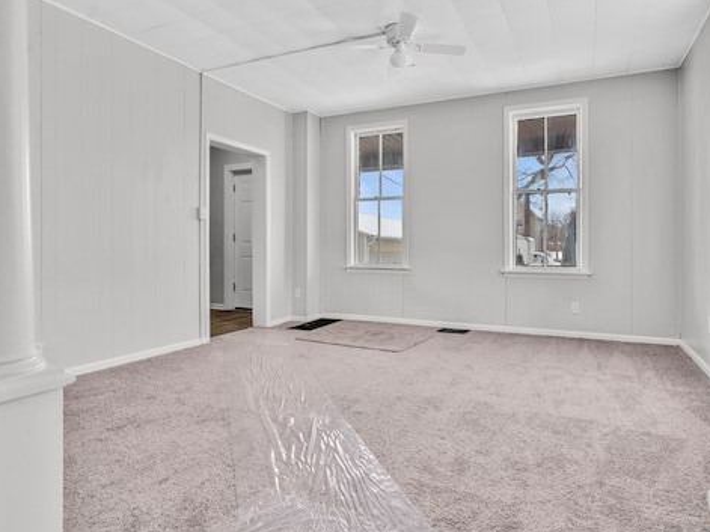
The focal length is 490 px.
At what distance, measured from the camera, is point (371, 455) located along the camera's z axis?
2.17m

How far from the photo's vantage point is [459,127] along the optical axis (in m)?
5.52

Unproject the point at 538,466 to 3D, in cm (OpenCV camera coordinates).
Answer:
(78, 86, 207)

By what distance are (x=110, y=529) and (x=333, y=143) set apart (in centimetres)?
527

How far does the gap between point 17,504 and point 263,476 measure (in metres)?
0.95

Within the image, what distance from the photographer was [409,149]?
19.1ft

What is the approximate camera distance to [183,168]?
4.54 meters

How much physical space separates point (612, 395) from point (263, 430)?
218cm

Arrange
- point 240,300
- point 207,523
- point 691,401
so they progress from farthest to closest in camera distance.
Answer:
1. point 240,300
2. point 691,401
3. point 207,523

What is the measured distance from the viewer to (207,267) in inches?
191

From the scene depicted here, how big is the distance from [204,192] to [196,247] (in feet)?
1.77

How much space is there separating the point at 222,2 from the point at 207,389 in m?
2.64

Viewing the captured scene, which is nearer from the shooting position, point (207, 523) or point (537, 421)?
point (207, 523)

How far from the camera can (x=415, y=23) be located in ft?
11.6

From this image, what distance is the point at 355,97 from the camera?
18.2ft

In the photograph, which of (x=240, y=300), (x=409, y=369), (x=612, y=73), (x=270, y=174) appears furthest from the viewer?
(x=240, y=300)

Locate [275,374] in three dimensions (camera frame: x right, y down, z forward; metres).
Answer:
(-0.59, 0.81, 3.65)

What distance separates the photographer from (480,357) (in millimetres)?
4153

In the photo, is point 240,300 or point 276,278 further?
point 240,300

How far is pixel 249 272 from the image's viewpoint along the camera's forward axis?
753 cm

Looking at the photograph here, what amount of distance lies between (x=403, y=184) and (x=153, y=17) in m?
3.17

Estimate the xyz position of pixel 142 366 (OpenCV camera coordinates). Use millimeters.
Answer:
(-1660, 792, 3881)

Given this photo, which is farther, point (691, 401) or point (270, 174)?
point (270, 174)
